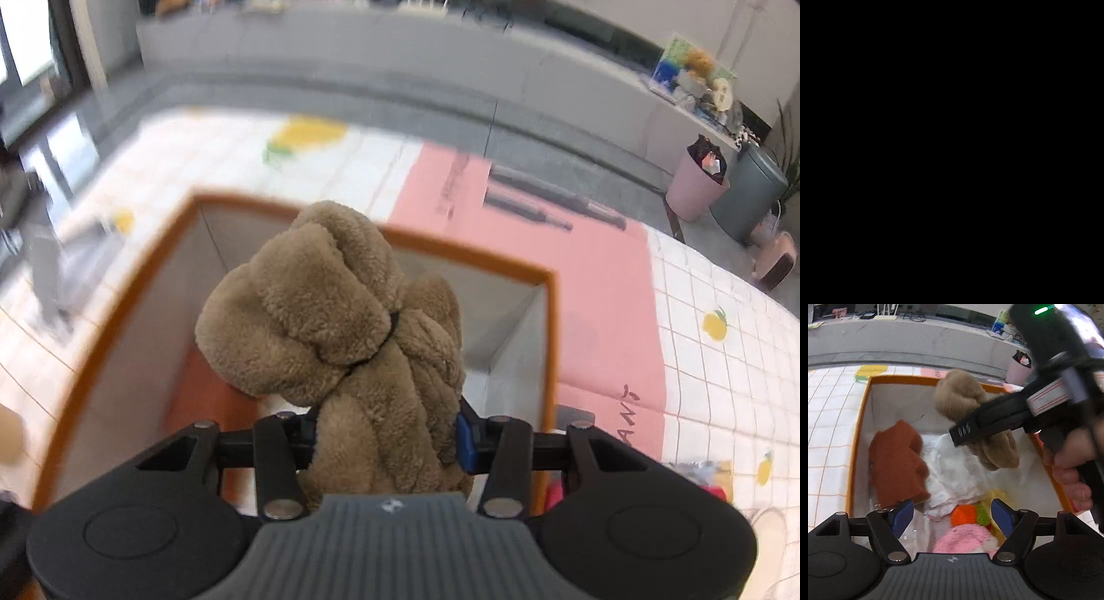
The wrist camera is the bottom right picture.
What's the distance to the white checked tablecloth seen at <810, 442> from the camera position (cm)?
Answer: about 23.8cm
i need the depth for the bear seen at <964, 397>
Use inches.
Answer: about 7.0in
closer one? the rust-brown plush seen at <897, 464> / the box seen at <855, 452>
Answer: the box
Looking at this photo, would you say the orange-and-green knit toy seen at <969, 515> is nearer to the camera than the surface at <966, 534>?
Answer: no
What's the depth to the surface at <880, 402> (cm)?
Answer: about 23.9cm
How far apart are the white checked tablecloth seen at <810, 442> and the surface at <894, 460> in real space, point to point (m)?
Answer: about 0.175m
